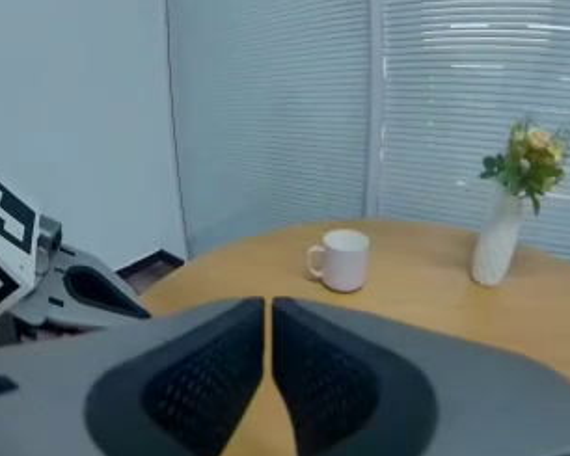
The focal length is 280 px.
In camera coordinates, the spot at column 276, row 103 has a depth of 1007 millimetres.
The spot at column 30, row 224 appears at a camera distance of 171 millimetres.
Relative to the camera, the spot at column 321, row 133 sits at a depth of 962 millimetres.
Relative to the camera, the spot at column 312, row 103 sits at a depth of 933 millimetres.
The spot at column 79, row 84 and the spot at column 360, row 118 differ in depth, and the closer of them is the spot at column 360, row 118.
